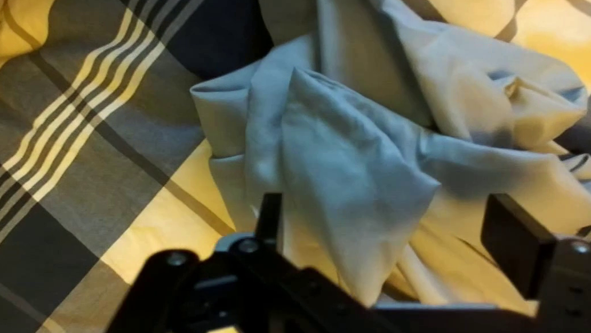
How far away from the viewer does pixel (443, 6) sit? In centimetres, please. Digits only. 25.5
How far away from the viewer does pixel (8, 130) sit? In centimetres, please. Digits only. 30.8
How far away from the viewer does pixel (10, 288) sit? In centimetres, please. Digits only. 32.3
How far away from the viewer does pixel (108, 265) sit? In centimetres, please. Digits only. 31.0
